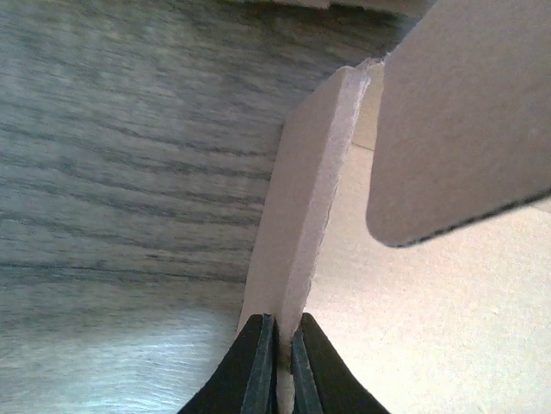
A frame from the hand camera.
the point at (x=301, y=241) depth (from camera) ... 0.081 m
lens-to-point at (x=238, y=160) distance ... 0.135 m
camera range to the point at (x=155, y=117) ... 0.125 m
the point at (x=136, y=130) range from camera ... 0.123 m
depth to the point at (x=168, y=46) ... 0.125 m
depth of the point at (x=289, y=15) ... 0.139 m
